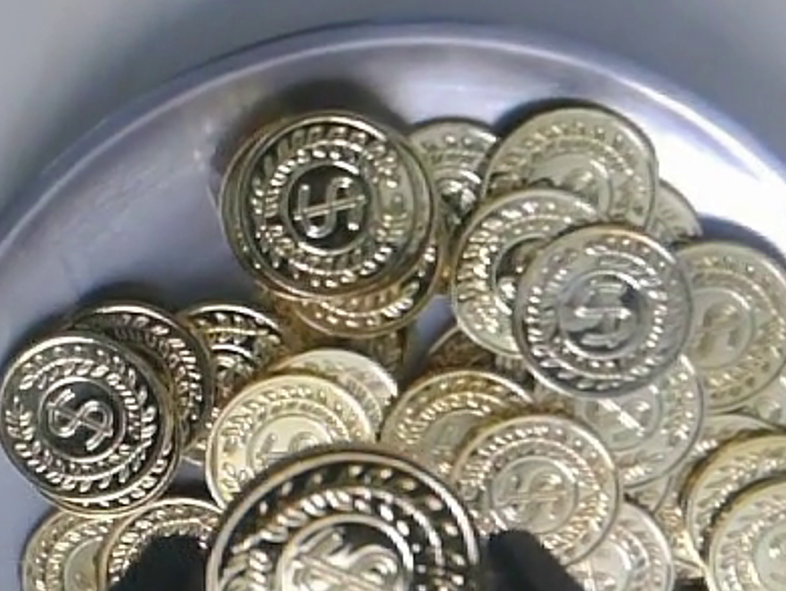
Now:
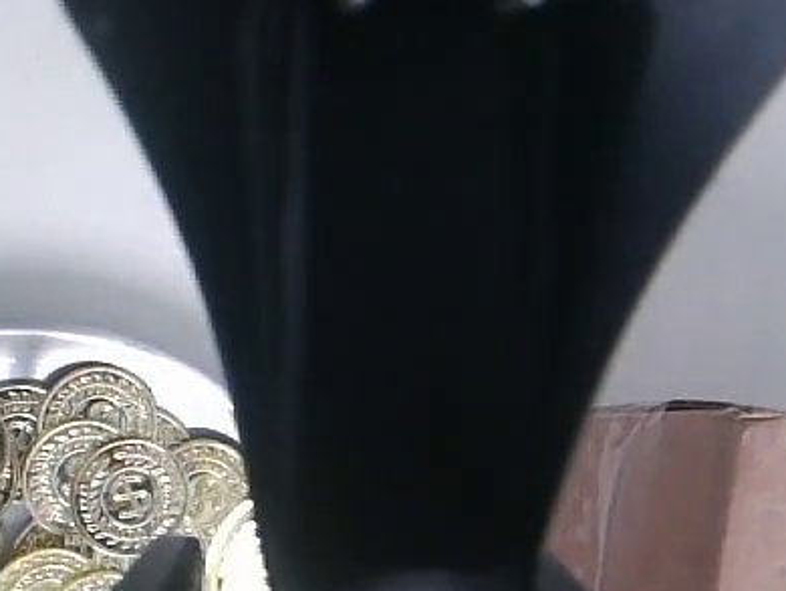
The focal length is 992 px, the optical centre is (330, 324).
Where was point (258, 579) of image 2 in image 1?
[774, 463]
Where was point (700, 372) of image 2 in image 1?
out of view
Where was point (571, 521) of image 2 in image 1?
out of view
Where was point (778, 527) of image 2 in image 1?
out of view
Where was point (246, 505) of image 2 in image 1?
[776, 351]
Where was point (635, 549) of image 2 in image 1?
out of view
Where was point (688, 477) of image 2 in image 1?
out of view
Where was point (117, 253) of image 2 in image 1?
out of view
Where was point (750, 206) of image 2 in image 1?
out of view
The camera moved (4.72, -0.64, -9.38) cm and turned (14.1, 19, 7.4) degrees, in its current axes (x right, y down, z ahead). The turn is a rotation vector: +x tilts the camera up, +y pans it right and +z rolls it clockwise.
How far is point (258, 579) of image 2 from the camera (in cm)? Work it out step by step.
In image 1: (774, 463)
Lens distortion: small
With the camera's turn undone = (774, 463) rotated by (-14.1, -19, -7.4) degrees = (461, 665)
Disparity in x = 461 - 258 = 203 px
Pixels from centre = 461 - 330 = 131 px
Depth = (focal length * move right - pixels from centre * move ahead) / disparity = (992 * 4.72 - 131 * (-9.38)) / 203 = (4682.24 - (-1228.78)) / 203 = 5911.02 / 203 = 29.1 cm
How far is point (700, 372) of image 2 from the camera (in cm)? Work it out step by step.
In image 1: out of view, so can't triangulate
Depth by eye: about 36.9 cm
